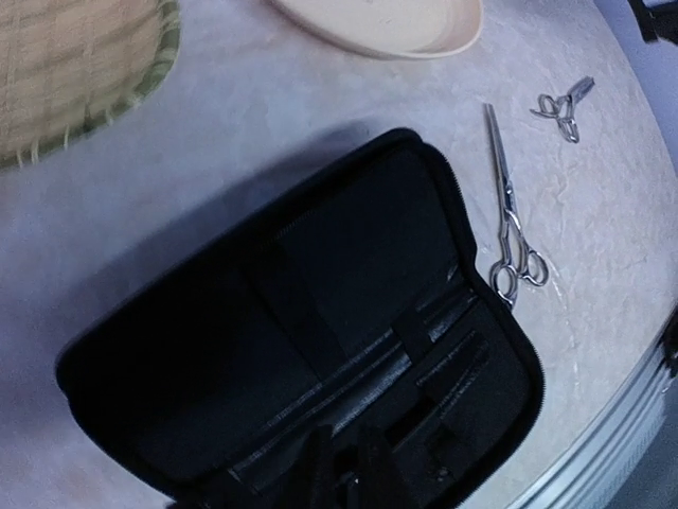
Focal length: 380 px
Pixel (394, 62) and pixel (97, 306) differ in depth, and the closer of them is pixel (97, 306).
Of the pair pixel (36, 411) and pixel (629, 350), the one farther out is pixel (629, 350).
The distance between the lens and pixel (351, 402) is 19.0 cm.
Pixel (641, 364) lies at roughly 31.4 cm from the camera.
